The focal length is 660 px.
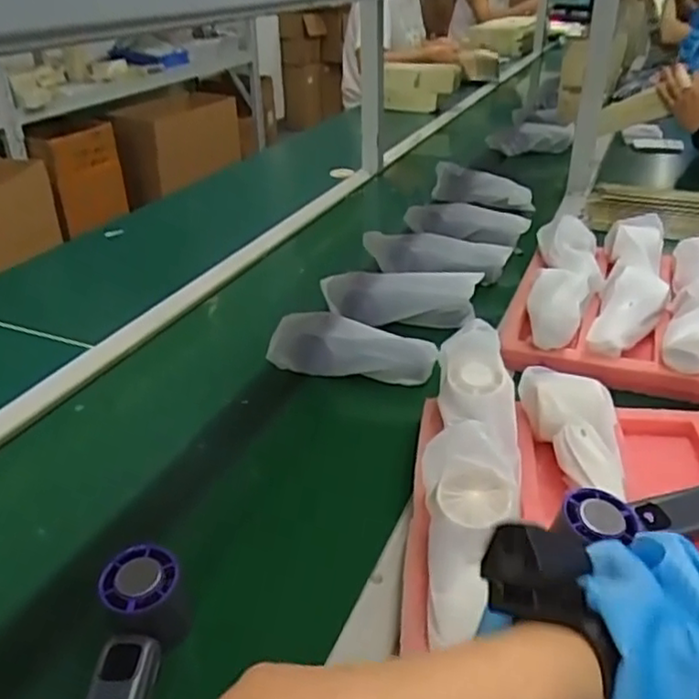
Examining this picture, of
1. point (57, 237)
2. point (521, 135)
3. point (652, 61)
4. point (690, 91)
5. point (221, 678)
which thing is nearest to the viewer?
point (221, 678)

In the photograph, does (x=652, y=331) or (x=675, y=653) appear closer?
(x=675, y=653)

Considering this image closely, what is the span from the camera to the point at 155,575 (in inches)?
17.64

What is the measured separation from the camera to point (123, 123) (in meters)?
2.46

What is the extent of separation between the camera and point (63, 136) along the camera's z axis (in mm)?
2217

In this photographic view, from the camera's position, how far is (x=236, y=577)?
62.4 centimetres

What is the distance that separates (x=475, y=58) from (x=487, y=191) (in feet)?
4.12

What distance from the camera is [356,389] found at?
0.74 m

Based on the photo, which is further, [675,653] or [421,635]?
[421,635]

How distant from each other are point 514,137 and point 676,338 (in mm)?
905

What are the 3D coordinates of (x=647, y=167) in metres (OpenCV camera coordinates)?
(0.647, -0.395, 1.442)

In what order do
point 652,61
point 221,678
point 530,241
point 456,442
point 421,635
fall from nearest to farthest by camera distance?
point 421,635, point 456,442, point 221,678, point 530,241, point 652,61

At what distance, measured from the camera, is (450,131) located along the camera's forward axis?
178.6 cm

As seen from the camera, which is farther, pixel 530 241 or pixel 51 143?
pixel 51 143

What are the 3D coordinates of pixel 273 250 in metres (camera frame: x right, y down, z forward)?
(-0.112, -0.145, 0.972)

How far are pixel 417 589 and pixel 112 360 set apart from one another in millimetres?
459

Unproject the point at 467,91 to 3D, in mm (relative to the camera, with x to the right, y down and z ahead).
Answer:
(325, -708, 1818)

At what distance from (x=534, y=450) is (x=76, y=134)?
6.939 ft

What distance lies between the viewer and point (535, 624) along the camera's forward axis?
0.30 m

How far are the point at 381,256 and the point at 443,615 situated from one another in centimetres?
56.2

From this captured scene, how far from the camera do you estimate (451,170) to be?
1.15m

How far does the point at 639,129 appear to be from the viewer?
56.00 inches

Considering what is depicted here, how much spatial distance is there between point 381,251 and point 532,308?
0.830 ft
